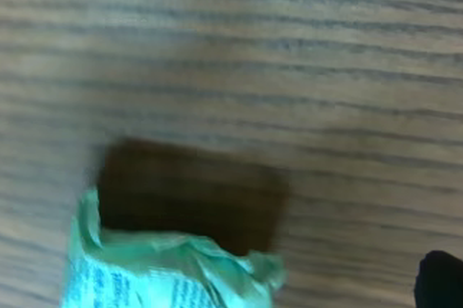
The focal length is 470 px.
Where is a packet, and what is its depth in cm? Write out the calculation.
Position in the image: (166, 298)
Opposite edges: (68, 275), (271, 303)
Apparent span = sqrt((271 - 68)**2 + (303 - 275)**2) = 205 px
Actual span ~ 6.5 cm
Depth = focal length * actual span / apparent span = 470 * 6.5 / 205 = 14.9 cm
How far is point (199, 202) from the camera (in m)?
0.173
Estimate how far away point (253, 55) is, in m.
0.159
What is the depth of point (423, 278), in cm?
9.2
